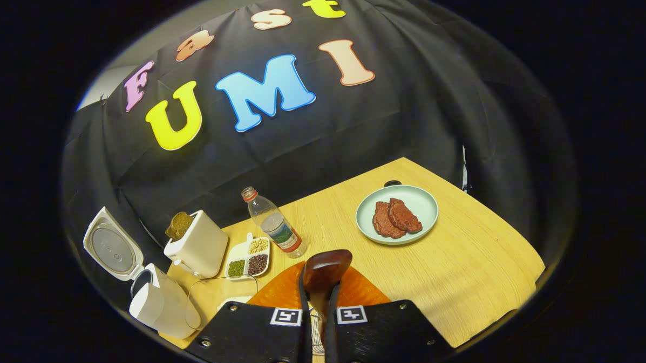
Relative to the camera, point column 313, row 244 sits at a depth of 16.4 inches.
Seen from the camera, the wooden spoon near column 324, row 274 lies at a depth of 3.7 inches.
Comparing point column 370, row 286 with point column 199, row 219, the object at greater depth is point column 199, row 219.
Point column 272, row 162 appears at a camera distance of 26.0 inches.
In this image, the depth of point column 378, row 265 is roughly 11.7 inches.
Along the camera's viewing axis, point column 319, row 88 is 23.1 inches out.
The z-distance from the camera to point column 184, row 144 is 21.9 inches.
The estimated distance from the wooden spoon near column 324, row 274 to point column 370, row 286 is 1.4 inches.
